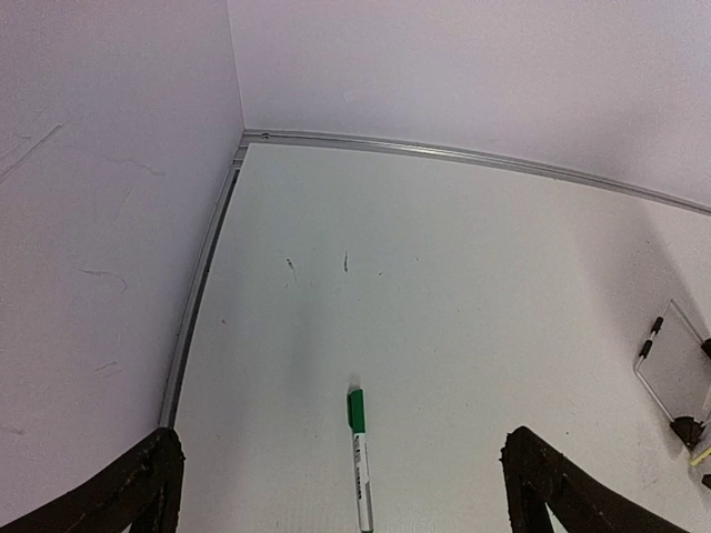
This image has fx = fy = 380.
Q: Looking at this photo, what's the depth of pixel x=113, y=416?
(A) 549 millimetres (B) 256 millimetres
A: B
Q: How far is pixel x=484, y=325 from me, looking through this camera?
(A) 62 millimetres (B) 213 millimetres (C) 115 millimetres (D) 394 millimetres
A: D
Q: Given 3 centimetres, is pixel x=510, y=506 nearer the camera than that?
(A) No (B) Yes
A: A
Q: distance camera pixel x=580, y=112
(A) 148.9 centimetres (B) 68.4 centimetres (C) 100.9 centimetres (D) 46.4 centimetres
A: D
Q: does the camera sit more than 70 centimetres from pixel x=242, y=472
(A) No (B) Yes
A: A
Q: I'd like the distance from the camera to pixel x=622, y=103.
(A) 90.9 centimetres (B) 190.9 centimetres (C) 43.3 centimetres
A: C
